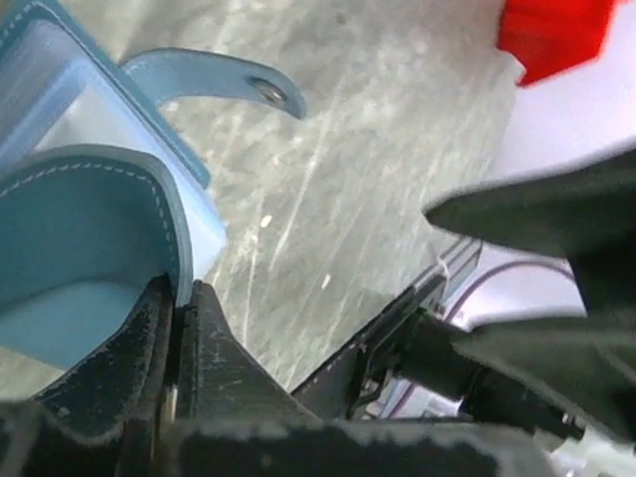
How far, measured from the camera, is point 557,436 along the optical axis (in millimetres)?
502

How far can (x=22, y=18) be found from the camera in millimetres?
135

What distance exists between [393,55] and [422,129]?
0.344 feet

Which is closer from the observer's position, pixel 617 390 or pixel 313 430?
pixel 313 430

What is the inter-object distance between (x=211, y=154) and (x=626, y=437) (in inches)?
6.42

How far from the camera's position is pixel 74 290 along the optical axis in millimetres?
145

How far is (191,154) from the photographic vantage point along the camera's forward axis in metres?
0.20

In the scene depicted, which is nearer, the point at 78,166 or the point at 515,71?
the point at 78,166

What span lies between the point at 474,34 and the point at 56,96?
413 millimetres

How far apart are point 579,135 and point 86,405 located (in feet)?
2.51

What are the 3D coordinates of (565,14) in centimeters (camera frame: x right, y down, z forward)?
(18.5, -17.1, 51.3)

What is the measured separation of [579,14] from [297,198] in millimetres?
320

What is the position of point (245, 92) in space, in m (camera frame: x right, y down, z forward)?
(-0.026, -0.053, 0.227)

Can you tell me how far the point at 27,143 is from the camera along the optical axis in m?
0.13

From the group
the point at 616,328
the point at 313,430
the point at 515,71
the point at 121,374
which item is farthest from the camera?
the point at 515,71

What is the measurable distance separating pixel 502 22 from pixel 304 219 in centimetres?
31.5

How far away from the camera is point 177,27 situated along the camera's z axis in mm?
189

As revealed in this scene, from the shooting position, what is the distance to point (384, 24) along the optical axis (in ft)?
1.09

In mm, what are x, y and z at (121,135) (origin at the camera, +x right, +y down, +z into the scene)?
(-48, -25, 150)

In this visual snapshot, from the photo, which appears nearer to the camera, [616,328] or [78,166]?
[78,166]

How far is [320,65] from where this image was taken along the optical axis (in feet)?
0.94

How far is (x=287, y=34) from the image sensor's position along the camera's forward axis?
25.0cm

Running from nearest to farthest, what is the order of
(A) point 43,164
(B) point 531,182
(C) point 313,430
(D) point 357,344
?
(C) point 313,430 → (A) point 43,164 → (B) point 531,182 → (D) point 357,344
